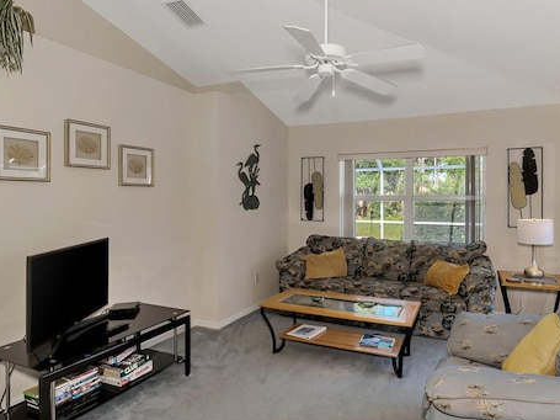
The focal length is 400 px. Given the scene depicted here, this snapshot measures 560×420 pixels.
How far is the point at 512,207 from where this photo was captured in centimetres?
446

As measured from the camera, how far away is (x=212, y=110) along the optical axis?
4.37 meters

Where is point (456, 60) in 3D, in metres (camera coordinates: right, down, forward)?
(1.77, -1.50, 3.82)

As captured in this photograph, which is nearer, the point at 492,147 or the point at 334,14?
the point at 334,14

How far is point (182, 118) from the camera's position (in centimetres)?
439

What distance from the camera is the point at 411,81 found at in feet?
14.1

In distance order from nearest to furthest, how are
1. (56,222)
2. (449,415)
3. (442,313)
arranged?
(449,415)
(56,222)
(442,313)

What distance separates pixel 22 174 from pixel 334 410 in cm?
272

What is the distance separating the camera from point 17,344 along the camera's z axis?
2.68 m

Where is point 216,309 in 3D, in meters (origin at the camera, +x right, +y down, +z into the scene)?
(-0.68, 1.08, 4.43)

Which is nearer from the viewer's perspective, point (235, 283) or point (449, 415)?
point (449, 415)

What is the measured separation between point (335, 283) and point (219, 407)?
207cm

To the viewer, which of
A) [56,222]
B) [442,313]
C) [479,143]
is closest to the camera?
[56,222]

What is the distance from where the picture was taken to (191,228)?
452 centimetres

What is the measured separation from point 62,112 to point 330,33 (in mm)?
2351

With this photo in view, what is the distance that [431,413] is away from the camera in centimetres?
165

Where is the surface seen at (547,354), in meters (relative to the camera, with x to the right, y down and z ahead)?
(1.30, 0.70, 1.87)

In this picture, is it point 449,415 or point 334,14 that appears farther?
point 334,14

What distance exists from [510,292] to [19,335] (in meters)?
4.71

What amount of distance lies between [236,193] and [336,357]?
6.99 ft

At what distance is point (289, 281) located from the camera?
15.9 feet

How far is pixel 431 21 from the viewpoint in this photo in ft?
9.30

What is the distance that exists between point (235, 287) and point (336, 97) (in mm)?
2641
